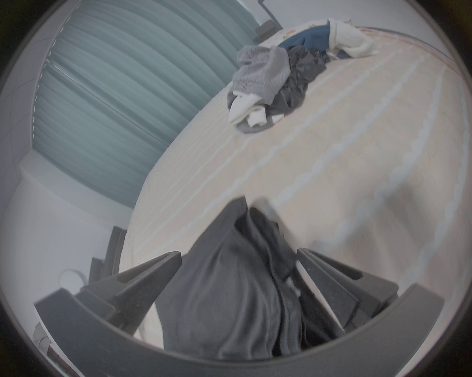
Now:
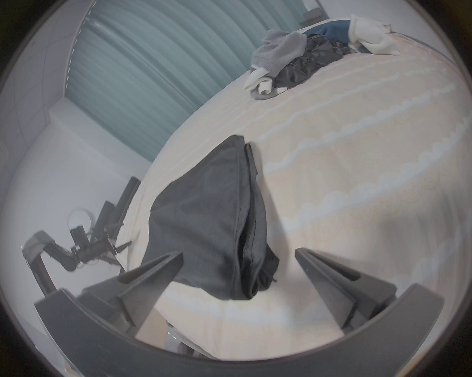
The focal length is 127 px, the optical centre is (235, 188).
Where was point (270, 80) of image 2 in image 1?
[262, 108]
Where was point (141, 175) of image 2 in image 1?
[124, 224]
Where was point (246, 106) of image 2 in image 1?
[234, 142]
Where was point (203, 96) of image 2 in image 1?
[172, 132]
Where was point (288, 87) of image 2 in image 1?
[285, 114]
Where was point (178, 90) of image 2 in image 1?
[145, 129]
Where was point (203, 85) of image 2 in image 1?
[170, 119]
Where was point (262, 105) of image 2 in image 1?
[259, 142]
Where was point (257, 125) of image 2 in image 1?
[269, 174]
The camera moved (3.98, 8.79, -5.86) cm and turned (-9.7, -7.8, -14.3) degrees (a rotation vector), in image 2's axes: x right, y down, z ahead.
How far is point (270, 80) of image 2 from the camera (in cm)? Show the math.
In image 1: (262, 108)
Lens distortion: too large to triangulate
Estimated depth ≈ 23.9 cm
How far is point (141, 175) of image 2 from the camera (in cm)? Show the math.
In image 1: (124, 224)
Lens distortion: too large to triangulate
Estimated depth ≈ 214.5 cm
